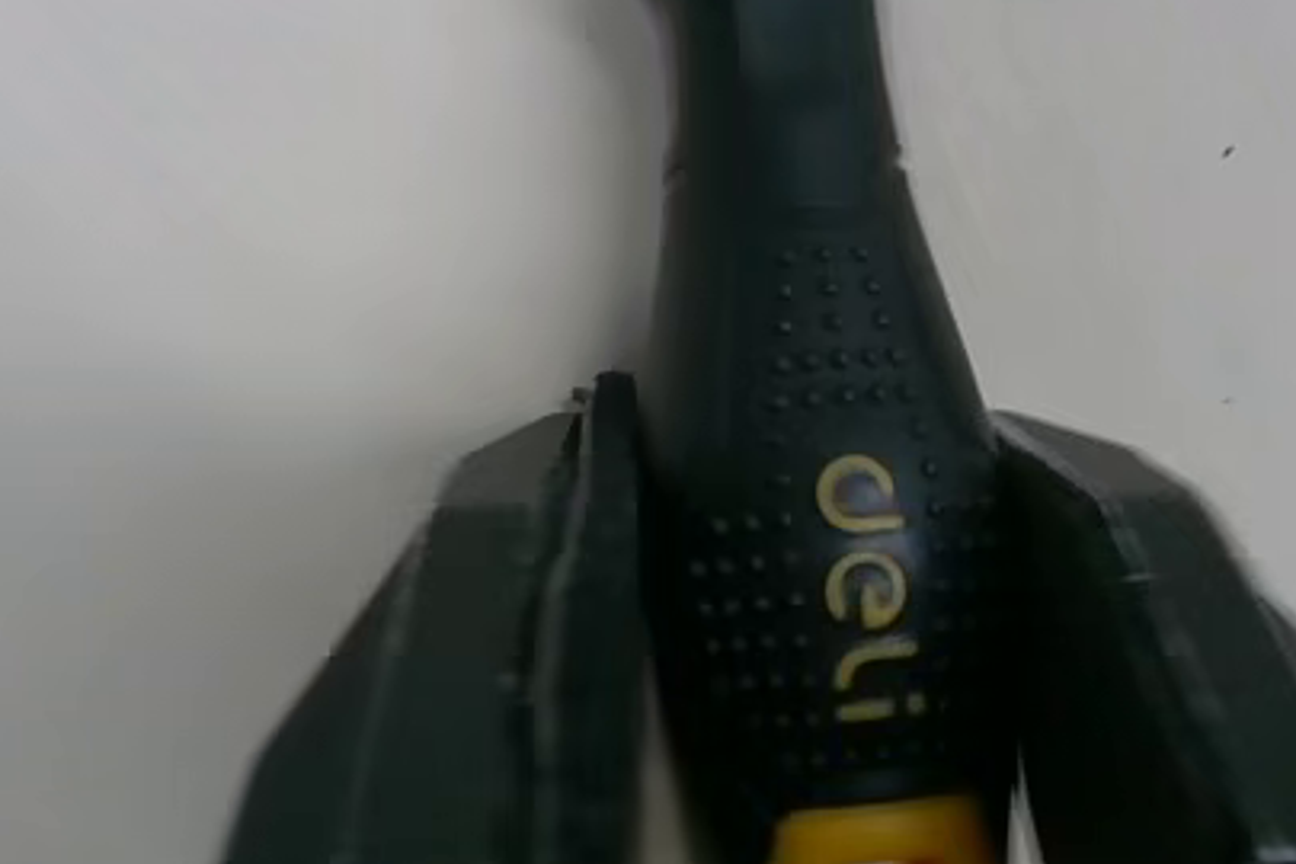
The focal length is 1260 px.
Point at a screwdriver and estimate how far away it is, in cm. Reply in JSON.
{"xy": [827, 609], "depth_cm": 7.8}
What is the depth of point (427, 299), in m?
0.108
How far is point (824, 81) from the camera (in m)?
0.089
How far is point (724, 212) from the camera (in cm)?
8.7
